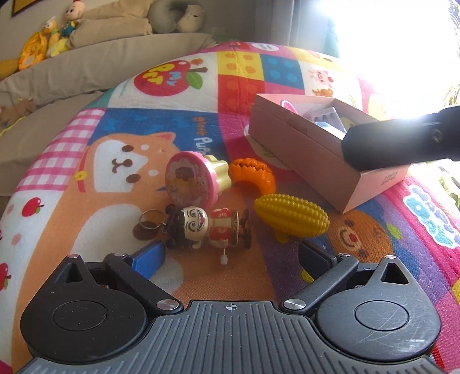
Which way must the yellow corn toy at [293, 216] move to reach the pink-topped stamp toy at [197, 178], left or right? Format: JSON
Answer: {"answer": "left"}
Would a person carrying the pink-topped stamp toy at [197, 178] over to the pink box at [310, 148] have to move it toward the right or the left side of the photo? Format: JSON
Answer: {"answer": "right"}
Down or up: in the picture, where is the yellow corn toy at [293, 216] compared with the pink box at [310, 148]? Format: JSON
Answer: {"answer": "down"}
